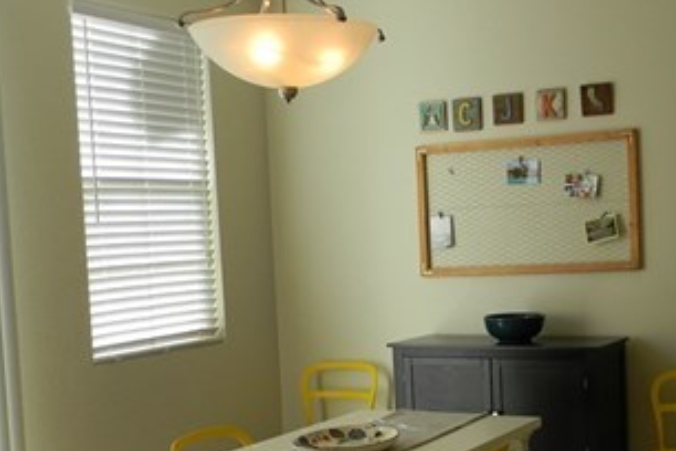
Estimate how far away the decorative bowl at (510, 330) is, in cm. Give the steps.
Opposite edges: (483, 324), (544, 324)
Actual size ≈ 26.7 cm
Apparent size = 544 - 483 = 61 px
Focal length ≈ 1140 px
Distance = focal length × actual size / apparent size = 1140 × 26.7 / 61 = 499.0 cm
